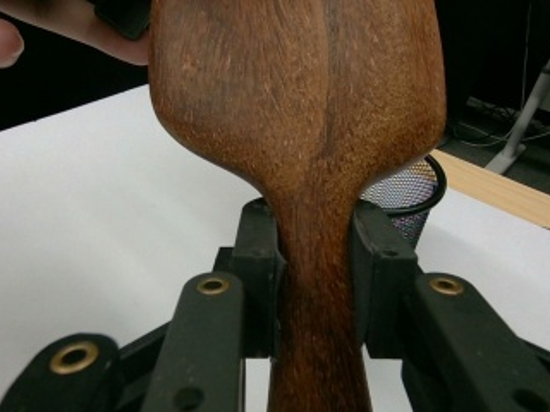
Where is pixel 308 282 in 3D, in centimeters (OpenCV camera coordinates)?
(0.8, 1.7, 8.5)

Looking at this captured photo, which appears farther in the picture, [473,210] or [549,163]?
[549,163]

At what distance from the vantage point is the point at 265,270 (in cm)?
7.3

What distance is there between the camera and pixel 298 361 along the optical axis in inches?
3.18

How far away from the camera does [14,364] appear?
24.1cm

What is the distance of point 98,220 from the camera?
1.129 ft

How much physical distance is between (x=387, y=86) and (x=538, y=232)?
1.078 ft

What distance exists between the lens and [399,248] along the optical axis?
0.245ft

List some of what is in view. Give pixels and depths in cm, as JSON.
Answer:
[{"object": "hairbrush", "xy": [301, 112], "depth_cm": 8.8}]

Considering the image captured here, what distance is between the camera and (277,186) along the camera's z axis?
0.297 ft

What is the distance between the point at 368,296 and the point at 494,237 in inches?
12.30

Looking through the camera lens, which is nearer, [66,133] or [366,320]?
[366,320]

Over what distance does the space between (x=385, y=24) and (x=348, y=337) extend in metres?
0.072

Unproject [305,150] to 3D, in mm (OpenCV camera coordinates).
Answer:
(7, -13, 89)

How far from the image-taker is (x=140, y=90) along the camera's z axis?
0.554m

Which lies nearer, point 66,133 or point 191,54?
point 191,54

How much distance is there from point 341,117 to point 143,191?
32.4 centimetres

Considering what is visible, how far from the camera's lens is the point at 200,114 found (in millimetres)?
90
